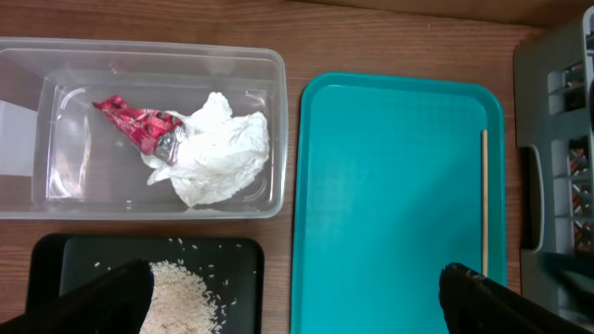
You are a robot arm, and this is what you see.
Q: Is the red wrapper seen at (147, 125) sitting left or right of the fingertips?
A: left
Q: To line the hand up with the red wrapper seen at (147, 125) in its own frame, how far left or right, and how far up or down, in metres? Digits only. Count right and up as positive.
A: [-0.182, -0.041]
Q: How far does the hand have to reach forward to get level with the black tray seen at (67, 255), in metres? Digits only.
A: 0.225
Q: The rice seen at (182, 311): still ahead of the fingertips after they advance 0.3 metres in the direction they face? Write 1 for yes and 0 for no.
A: 0
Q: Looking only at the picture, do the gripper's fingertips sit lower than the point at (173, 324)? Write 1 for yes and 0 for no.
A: 0
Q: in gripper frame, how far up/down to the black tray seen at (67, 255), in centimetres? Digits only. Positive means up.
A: -19.9
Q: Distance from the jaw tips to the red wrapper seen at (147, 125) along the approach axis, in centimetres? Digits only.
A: 27.5
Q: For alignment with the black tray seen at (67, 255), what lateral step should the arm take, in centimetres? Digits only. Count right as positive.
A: -29.8
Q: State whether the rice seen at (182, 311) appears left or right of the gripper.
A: left
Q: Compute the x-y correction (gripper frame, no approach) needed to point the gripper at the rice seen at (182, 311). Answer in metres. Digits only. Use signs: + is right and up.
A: [-0.149, -0.264]
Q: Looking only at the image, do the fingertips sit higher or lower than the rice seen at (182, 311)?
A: higher
